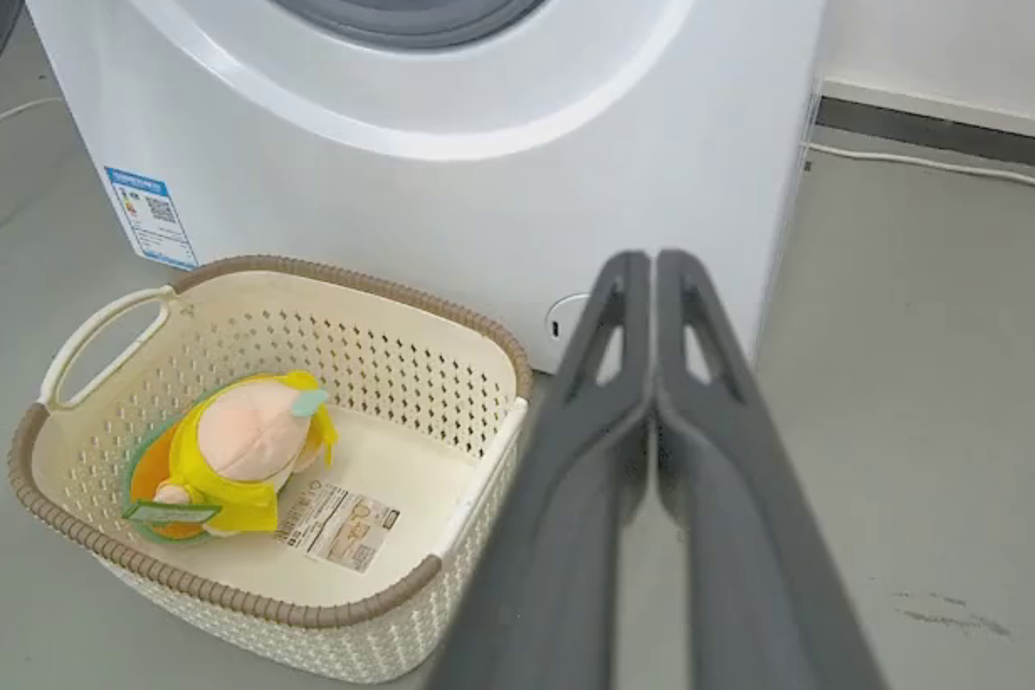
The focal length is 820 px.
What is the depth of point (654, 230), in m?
0.569
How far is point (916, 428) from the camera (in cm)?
72.5
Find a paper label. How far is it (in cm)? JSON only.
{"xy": [341, 522], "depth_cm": 61.8}
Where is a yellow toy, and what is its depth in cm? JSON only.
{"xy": [214, 467], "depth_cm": 52.3}
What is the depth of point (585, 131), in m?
0.538
